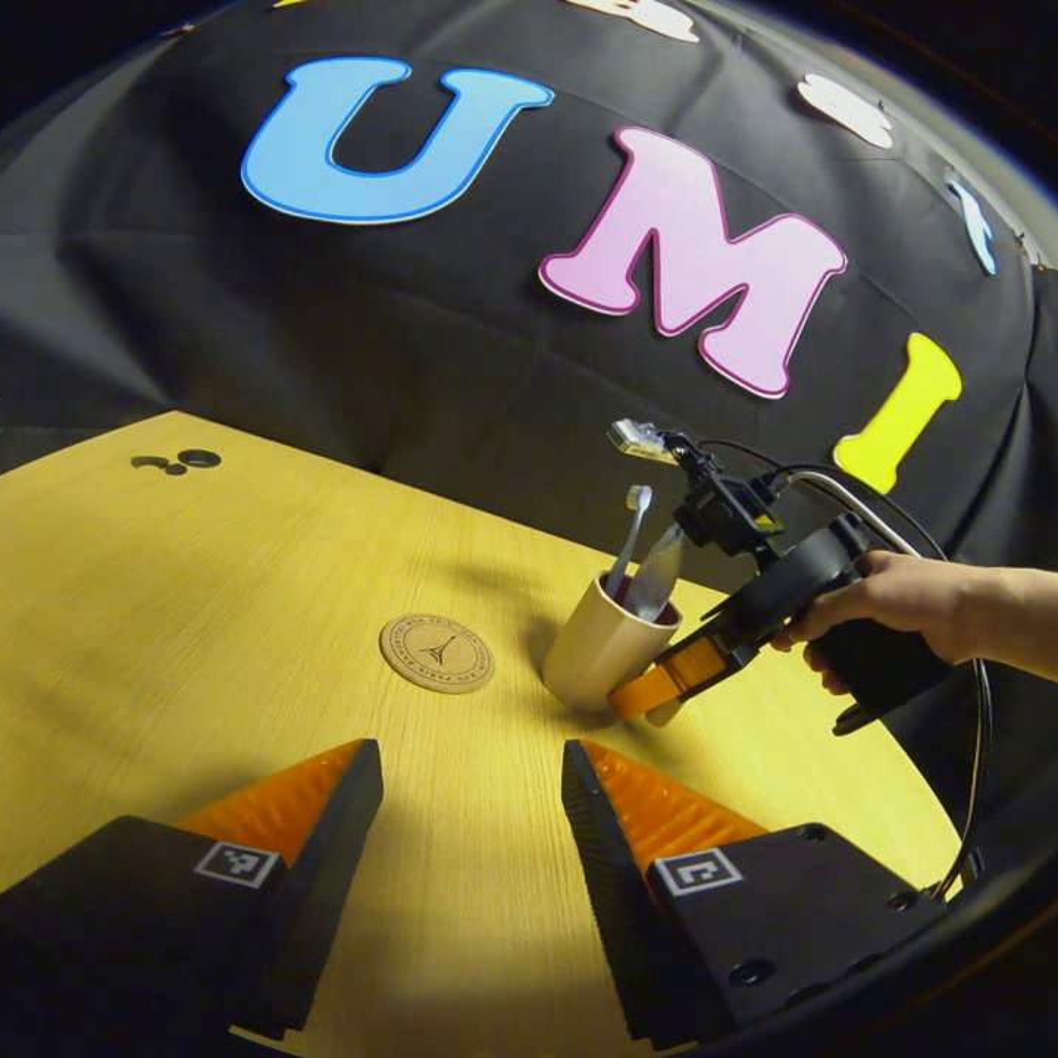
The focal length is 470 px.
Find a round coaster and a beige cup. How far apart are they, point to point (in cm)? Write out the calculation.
Round coaster: at (434, 648), depth ≈ 32.4 cm
Beige cup: at (604, 648), depth ≈ 30.3 cm
Offset in the image plane ≈ 11.7 cm
Depth offset = 32.4 - 30.3 = 2.1 cm
Distance = √(offset in the image plane² + depth offset²) = √(11.7² + 2.1²) = 11.9 cm
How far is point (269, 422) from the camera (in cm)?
56.2
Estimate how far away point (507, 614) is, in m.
0.41
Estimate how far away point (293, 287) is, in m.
0.43
